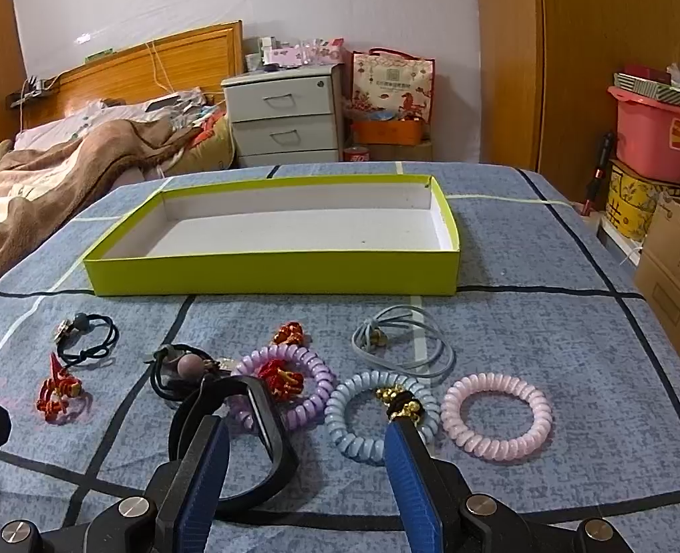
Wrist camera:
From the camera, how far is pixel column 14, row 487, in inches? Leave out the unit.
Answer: 5.4
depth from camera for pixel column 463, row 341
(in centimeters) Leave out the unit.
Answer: 22.5
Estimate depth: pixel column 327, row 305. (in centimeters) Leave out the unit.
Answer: 26.0
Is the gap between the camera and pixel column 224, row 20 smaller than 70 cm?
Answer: No
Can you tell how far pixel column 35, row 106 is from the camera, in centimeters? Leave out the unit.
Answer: 175.6
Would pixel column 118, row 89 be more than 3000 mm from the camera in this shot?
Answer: No
